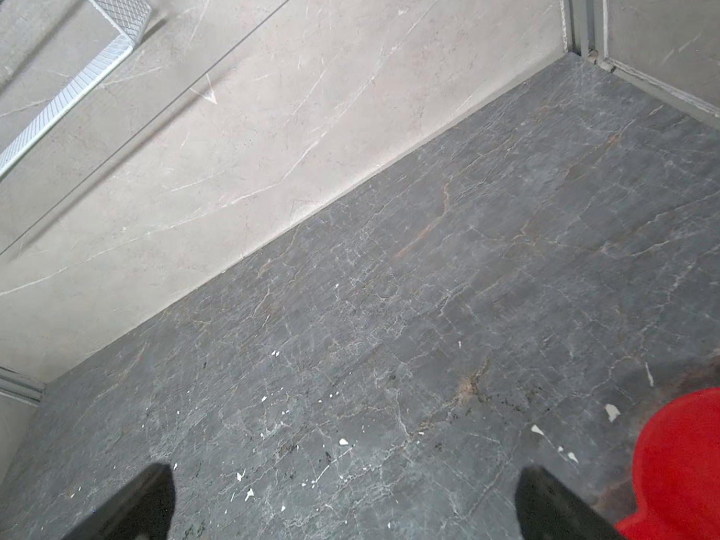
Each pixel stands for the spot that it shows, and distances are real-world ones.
Report the point-to-point distance between the spot at (69, 72) and the spot at (383, 530).
Answer:
Roughly 0.569 m
Which sits further from the lens, the spot at (229, 237) or the spot at (383, 530)?
Answer:
The spot at (229, 237)
Is the camera more than 0.3 m away from the spot at (69, 72)? Yes or no?
Answer:
Yes
Tell me how far it is between the spot at (524, 428) and the spot at (409, 335).
Answer:
Roughly 0.125 m
Find the depth of the spot at (409, 335).
Answer:
Roughly 0.348 m
What depth would a depth sensor at the camera report for the spot at (279, 340)?
Answer:
Roughly 0.439 m
Could you check which is nearer to the camera, the spot at (524, 428) or the spot at (182, 27)?
Answer:
The spot at (524, 428)
